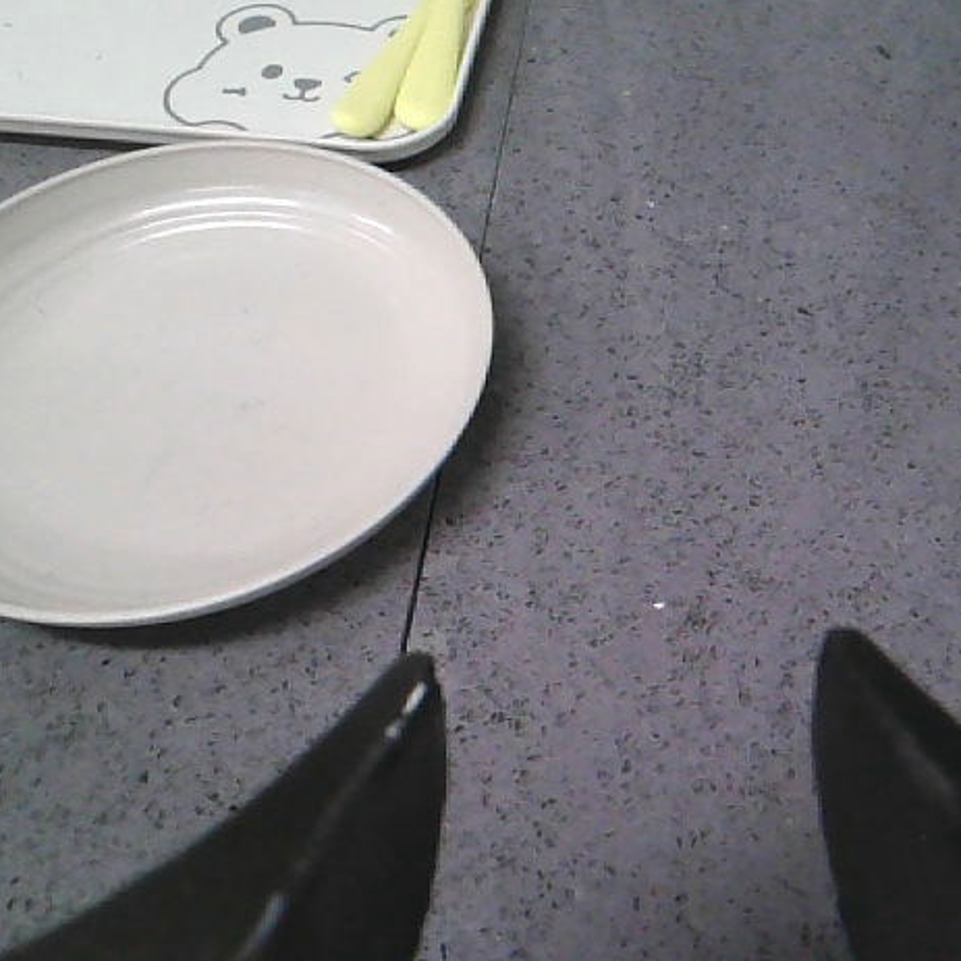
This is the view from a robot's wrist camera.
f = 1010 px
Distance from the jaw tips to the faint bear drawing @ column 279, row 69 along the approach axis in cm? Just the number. 38.3
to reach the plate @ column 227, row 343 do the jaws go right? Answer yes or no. no
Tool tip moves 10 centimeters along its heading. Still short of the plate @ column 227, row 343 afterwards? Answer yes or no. yes
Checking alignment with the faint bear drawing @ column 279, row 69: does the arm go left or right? left
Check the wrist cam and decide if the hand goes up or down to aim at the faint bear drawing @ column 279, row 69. up
